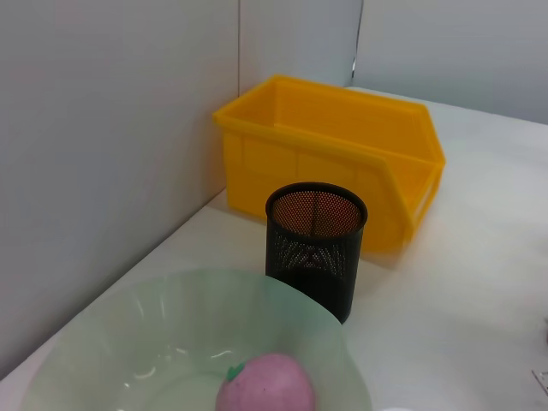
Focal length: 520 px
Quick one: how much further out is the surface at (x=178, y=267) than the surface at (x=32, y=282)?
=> 4.2 inches
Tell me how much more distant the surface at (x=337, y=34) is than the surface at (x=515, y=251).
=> 11.0 inches
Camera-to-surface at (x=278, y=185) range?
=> 21.5 inches
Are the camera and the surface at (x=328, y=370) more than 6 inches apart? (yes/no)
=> yes
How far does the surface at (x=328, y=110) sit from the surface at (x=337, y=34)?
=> 10.8 inches
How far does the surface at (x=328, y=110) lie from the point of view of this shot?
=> 24.1 inches
